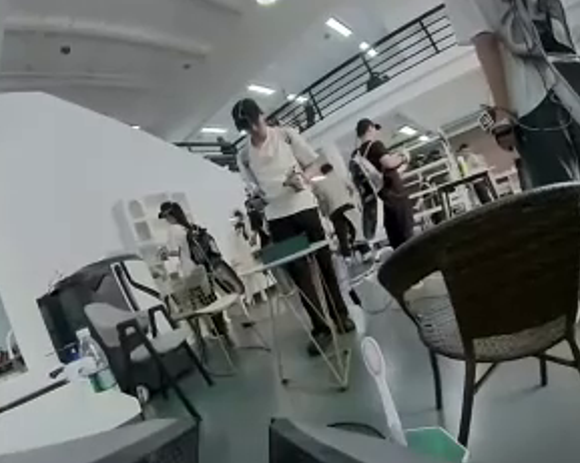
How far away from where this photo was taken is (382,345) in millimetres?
1614

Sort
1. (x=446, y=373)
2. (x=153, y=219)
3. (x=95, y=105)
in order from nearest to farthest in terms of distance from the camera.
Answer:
(x=446, y=373), (x=153, y=219), (x=95, y=105)

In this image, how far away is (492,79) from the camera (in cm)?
108.9

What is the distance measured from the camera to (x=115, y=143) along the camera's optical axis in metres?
3.306

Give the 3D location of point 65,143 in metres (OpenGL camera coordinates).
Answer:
(-2.385, 1.047, -2.746)

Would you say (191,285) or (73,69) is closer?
(191,285)

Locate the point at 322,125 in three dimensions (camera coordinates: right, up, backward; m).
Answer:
(0.623, 1.982, -5.701)

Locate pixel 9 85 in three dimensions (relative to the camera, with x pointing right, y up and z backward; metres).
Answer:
(-4.940, 2.935, -3.966)

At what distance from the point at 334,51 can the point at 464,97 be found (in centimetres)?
295.1

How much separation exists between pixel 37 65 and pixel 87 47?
981mm

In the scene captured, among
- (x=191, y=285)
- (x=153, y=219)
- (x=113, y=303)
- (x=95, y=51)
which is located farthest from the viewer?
(x=95, y=51)

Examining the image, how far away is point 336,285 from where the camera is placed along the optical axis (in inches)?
76.92

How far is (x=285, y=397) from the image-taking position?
1348 millimetres

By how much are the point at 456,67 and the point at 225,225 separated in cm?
434.5

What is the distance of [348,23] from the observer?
5.833m

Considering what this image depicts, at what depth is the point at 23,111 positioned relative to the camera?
244.3 cm

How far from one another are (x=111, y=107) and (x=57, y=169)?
444.1 cm

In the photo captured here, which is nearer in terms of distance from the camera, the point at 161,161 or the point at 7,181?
the point at 7,181

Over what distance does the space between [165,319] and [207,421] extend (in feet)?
2.603

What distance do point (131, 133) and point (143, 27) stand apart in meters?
3.039

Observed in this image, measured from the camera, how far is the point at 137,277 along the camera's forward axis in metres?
2.018

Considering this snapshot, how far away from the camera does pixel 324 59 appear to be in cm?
672.8

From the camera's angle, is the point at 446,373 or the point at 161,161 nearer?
the point at 446,373
